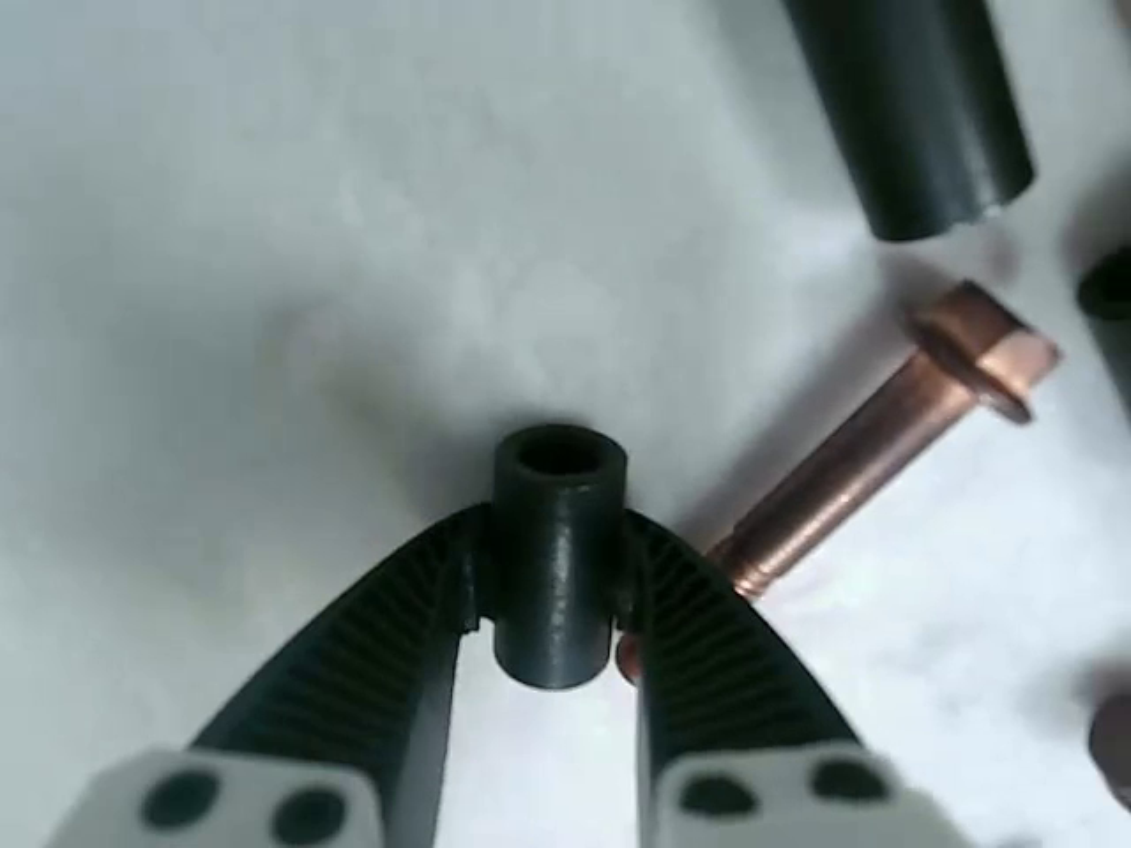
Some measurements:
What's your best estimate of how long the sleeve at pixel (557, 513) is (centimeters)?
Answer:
4.5 cm
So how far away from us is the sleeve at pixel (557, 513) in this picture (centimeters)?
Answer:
12.1 cm
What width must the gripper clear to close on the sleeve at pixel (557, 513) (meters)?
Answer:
0.021 m
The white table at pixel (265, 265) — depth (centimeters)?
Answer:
13.6 cm
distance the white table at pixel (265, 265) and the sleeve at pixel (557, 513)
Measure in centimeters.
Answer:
6.6 cm
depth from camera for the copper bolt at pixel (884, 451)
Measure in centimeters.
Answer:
12.8 cm
